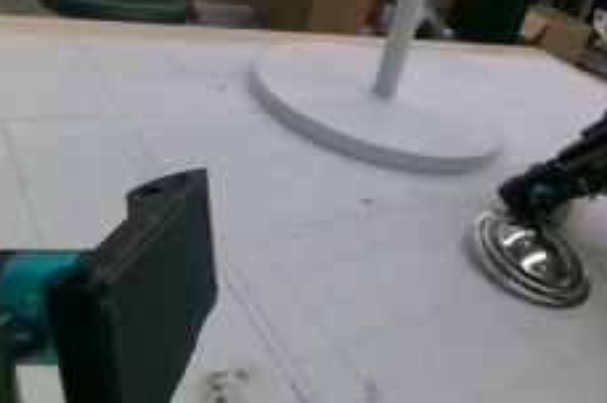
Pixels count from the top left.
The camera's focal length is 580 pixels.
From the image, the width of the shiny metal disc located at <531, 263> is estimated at 7 cm.
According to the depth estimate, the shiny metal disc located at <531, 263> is 31 cm from the camera.
